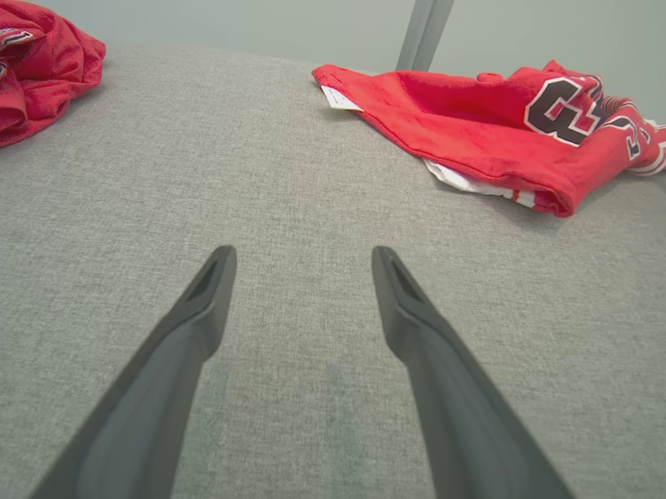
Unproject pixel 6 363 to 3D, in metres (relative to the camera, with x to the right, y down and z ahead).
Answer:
(-0.131, 0.047, 0.119)

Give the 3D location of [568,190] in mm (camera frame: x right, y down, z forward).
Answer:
(132, -33, 202)

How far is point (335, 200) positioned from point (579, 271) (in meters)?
0.147

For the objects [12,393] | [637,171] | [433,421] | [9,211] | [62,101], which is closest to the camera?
[433,421]

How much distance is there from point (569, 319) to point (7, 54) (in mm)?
366

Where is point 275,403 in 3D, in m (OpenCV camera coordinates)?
(-0.023, 0.062, 0.135)

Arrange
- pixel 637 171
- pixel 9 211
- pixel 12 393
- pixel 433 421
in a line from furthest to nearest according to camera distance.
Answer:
pixel 637 171 > pixel 9 211 > pixel 12 393 > pixel 433 421

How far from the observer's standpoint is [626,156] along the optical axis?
24.5 centimetres

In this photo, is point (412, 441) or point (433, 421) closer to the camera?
point (433, 421)

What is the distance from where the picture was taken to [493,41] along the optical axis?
66.6cm

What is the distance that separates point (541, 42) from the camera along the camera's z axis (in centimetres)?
66.9

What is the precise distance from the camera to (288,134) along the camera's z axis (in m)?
0.247

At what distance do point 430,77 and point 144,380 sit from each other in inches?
12.56

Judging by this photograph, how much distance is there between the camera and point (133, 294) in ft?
0.481

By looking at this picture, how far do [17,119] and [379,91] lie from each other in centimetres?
27.5

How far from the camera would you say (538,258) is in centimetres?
20.8

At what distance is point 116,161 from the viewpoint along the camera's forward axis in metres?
0.197

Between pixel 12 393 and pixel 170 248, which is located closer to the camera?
pixel 12 393

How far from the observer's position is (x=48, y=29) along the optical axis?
200 millimetres

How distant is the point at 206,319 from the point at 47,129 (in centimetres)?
23.7

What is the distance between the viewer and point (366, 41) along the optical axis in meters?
0.648

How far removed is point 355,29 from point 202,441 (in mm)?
715

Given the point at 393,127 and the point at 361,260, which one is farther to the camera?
the point at 393,127
